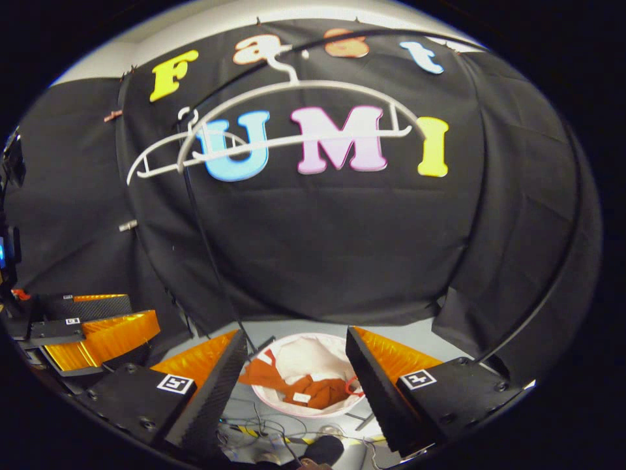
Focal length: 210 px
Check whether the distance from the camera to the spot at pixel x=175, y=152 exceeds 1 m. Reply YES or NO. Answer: NO
